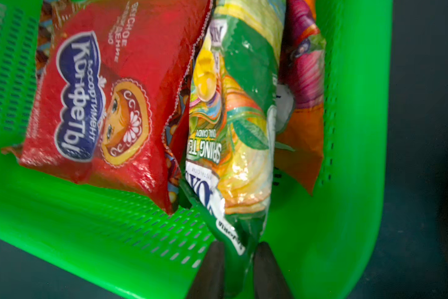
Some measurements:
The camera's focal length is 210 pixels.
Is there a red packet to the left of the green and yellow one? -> Yes, there is.
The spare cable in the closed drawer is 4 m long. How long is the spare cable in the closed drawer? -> The spare cable is 4 m long.
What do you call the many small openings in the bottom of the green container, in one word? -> Holes
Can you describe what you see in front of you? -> I see several colourful packets, including a red one with Cyrillic writing, in a bright green plastic basket, with my dark gripper at the bottom of the view.
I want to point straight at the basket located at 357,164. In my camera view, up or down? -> Up
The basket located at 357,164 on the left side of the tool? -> No
